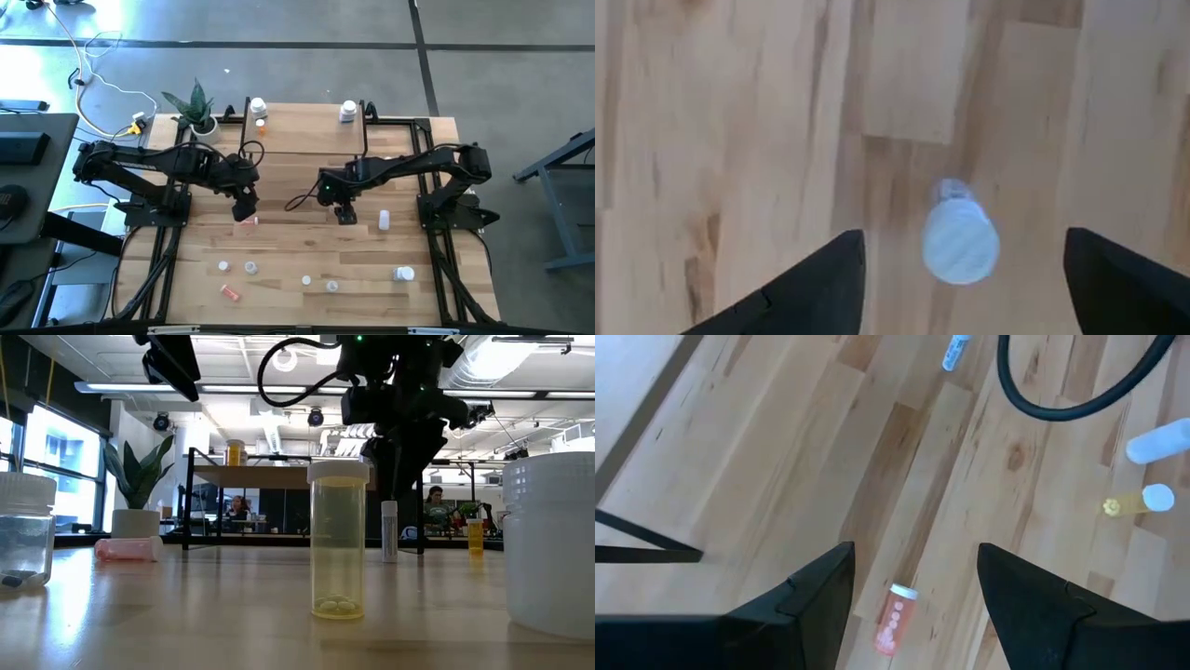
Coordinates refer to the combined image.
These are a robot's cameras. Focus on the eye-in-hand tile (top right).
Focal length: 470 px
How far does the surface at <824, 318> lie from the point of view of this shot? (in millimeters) 76 mm
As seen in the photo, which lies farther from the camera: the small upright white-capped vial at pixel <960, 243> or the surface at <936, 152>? the surface at <936, 152>
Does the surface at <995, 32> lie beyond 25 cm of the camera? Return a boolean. false
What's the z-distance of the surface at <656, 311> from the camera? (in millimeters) 197 mm
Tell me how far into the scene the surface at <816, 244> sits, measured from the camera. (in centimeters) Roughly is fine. 19 cm
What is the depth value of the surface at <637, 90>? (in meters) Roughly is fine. 0.19 m
